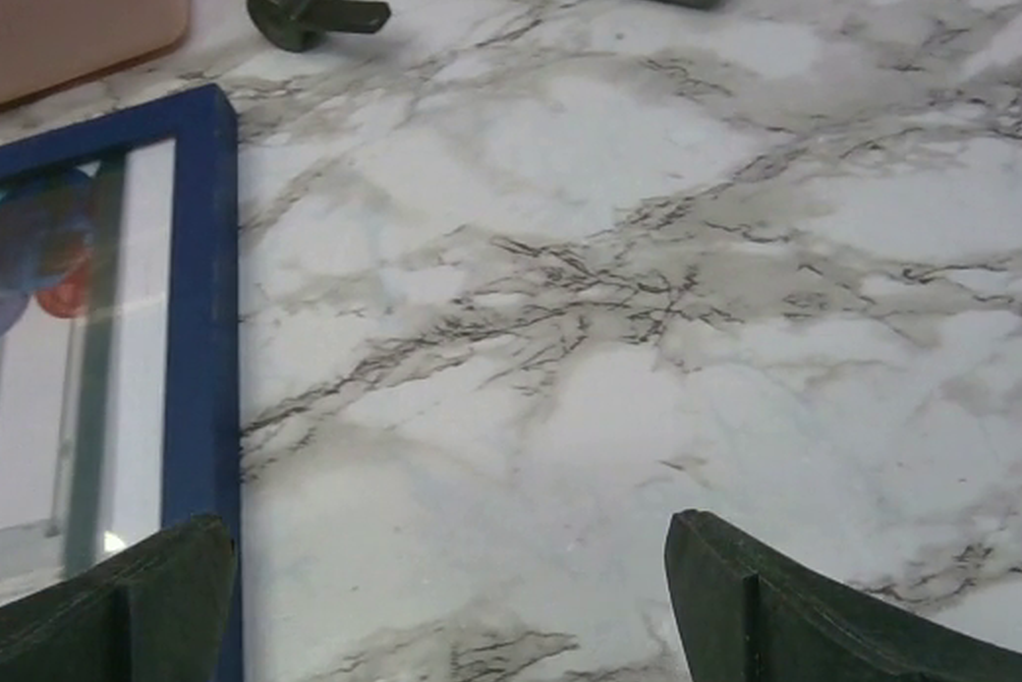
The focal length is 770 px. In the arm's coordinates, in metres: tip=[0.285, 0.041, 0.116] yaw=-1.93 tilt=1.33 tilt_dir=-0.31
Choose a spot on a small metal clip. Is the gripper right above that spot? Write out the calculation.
Small metal clip: pixel (297, 4)
Where the gripper would land: (530, 635)
Error right in the picture ≈ -0.090 m
Error up in the picture ≈ 0.280 m
Picture right, in the arm's axes = (cos(yaw), sin(yaw)) = (cos(-1.93), sin(-1.93)) = (-0.352, -0.936)
Picture up, in the arm's axes = (-sin(yaw), cos(yaw)) = (0.936, -0.352)
Move = error right · picture right + error up · picture up = -0.090 · (-0.352, -0.936) + 0.280 · (0.936, -0.352) = (0.294, -0.014) m
Target = tip + move = (0.285, 0.041) + (0.294, -0.014) = (0.579, 0.027) m
Length of the move = √(0.294² + (-0.014)²) = 0.294 m
Lined up (within 0.02 m)? 0.294 ≥ 0.02, so no
